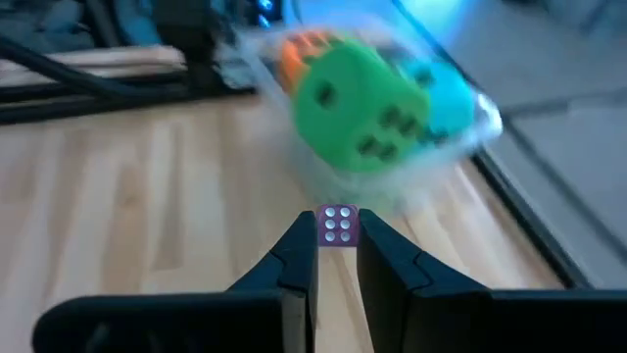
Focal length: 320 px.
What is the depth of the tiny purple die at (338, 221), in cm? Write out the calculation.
True size ≈ 1.3 cm
Edge pixels: (338, 205), (338, 245)
Apparent size = 245 - 205 = 40 px
Depth = focal length × true size / apparent size = 320 × 1.3 / 40 = 10.4 cm
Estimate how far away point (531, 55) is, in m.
2.26
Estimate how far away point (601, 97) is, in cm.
198.8
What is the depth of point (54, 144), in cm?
44.8
